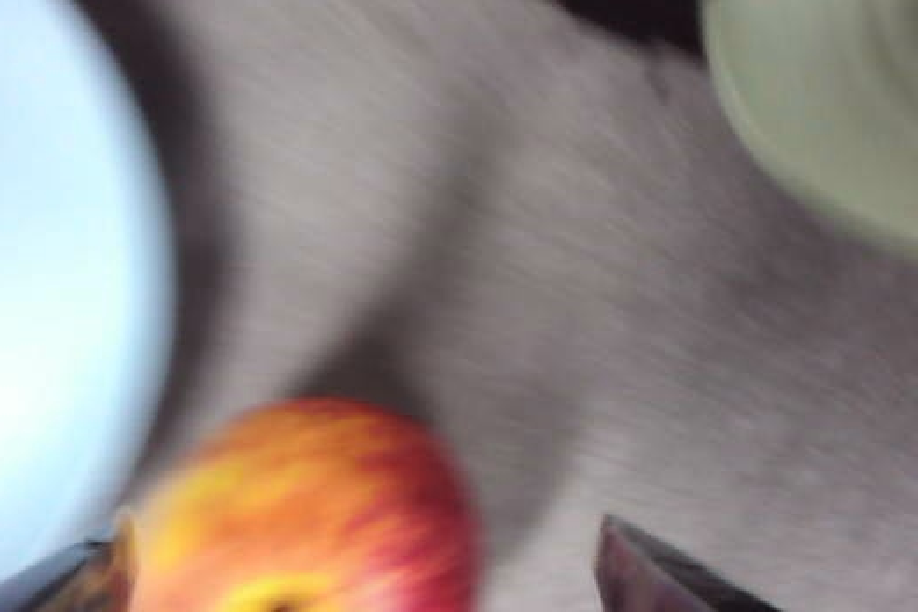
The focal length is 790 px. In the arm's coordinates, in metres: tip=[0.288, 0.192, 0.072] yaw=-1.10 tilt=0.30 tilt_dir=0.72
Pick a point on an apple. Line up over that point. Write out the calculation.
Apple: at (303, 598)
Spot straight below the gripper: (370, 529)
Gap right in the picture ≈ -0.012 m
Gap up in the picture ≈ -0.013 m
Picture right, in the arm's axes = (cos(yaw), sin(yaw)) = (cos(-1.10), sin(-1.10)) = (0.454, -0.891)
Picture up, in the arm's axes = (-sin(yaw), cos(yaw)) = (0.891, 0.454)
Move = gap right · picture right + gap up · picture up = -0.012 · (0.454, -0.891) + (-0.013) · (0.891, 0.454) = (-0.017, 0.005) m
New position = tip + move = (0.288, 0.192) + (-0.017, 0.005) = (0.271, 0.197) m
Length of the move = √((-0.017)² + 0.005²) = 0.018 m
Lined up to begin with (within 0.02 m)? 0.018 < 0.02, so yes
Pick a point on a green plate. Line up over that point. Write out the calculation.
Green plate: at (809, 43)
Spot straight below the gripper: (370, 529)
Gap right in the picture ≈ 0.078 m
Gap up in the picture ≈ 0.089 m
Picture right, in the arm's axes = (cos(yaw), sin(yaw)) = (cos(-1.10), sin(-1.10)) = (0.454, -0.891)
Picture up, in the arm's axes = (-sin(yaw), cos(yaw)) = (0.891, 0.454)
Move = gap right · picture right + gap up · picture up = 0.078 · (0.454, -0.891) + 0.089 · (0.891, 0.454) = (0.115, -0.029) m
New position = tip + move = (0.288, 0.192) + (0.115, -0.029) = (0.403, 0.163) m
Length of the move = √(0.115² + (-0.029)²) = 0.119 m
Lined up to begin with (within 0.02 m)? 0.119 ≥ 0.02, so no
